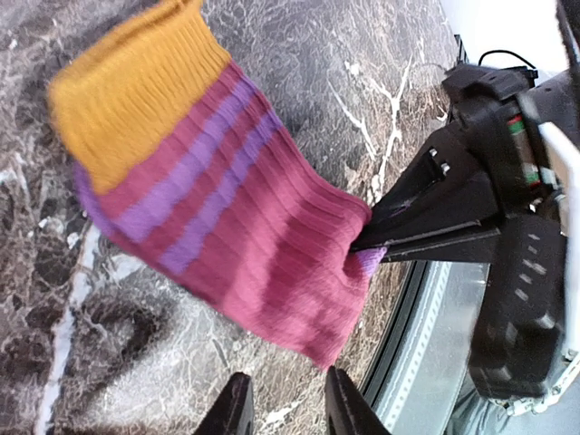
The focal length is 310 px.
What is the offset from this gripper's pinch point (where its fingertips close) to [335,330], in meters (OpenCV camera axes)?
(0.022, -0.002, 0.042)

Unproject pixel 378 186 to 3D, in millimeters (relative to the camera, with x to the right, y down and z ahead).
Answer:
(72, -24, 225)

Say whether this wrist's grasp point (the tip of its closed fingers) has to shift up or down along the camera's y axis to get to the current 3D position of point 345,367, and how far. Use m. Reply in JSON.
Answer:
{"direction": "down", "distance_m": 0.055}

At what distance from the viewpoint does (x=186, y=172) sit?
10.9cm

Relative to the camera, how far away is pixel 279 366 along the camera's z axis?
156 mm

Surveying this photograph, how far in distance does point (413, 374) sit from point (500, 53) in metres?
0.656

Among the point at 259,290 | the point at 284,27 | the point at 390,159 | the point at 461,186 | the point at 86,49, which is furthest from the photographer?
the point at 390,159

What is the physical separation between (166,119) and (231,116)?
0.029 metres

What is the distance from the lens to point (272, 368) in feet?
0.499

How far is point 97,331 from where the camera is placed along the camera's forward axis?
0.092m

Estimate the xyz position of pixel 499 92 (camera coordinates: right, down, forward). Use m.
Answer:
(0.074, -0.043, 0.083)

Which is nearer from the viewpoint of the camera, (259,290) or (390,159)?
(259,290)

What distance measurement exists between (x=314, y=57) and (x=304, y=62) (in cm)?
1.2

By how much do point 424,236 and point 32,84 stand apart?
0.163 meters

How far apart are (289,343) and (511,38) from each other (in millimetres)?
730

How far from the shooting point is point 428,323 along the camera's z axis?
317mm

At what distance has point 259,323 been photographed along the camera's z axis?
5.02 inches

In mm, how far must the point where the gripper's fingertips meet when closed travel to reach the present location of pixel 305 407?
108

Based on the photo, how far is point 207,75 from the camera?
4.62 inches

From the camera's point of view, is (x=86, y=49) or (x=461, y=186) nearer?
(x=86, y=49)

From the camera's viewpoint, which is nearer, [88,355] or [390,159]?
[88,355]

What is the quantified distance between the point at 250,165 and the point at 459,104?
0.089 metres

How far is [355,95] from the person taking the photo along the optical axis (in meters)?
0.204

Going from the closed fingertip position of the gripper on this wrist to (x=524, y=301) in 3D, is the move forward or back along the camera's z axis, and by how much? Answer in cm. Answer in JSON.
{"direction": "back", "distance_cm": 3.2}

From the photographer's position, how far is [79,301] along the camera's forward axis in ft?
0.288

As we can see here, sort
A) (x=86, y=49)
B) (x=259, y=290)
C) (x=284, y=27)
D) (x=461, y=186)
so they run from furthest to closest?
(x=284, y=27) → (x=259, y=290) → (x=461, y=186) → (x=86, y=49)

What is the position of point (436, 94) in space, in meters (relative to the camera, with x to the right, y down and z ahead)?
(0.198, -0.160, 0.346)
